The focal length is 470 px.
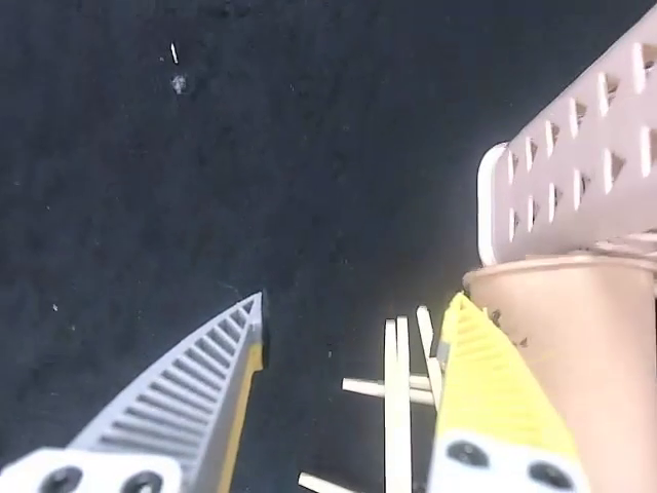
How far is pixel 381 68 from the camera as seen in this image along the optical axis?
252 mm

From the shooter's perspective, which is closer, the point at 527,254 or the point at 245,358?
the point at 245,358

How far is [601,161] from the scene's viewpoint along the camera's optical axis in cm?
14.8

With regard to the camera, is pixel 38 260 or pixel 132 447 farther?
pixel 38 260

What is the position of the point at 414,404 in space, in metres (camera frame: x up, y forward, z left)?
(-0.074, 0.212, -0.044)

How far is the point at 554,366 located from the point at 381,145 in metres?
0.132

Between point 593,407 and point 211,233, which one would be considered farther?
point 211,233

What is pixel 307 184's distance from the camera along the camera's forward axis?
0.234 m

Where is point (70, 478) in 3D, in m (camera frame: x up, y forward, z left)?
(-0.036, 0.070, 0.037)

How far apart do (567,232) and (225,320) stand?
122 millimetres

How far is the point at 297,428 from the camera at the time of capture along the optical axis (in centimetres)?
20.6

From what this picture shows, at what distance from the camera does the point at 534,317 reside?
0.166 m

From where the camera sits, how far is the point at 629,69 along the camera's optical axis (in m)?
0.140

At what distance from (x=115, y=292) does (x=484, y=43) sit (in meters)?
0.231

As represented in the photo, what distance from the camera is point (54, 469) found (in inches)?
2.75

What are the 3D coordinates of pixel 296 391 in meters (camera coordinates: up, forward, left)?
(-0.068, 0.210, 0.009)

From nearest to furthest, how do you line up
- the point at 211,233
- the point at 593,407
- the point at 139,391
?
the point at 139,391 < the point at 593,407 < the point at 211,233

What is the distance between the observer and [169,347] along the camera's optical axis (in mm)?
210

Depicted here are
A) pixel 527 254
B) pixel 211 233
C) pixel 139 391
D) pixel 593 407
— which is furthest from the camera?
pixel 211 233

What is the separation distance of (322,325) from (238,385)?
11.7cm

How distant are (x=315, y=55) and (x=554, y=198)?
0.145 metres

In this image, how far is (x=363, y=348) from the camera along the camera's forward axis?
0.708 feet

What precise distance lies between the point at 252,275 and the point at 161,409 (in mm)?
134
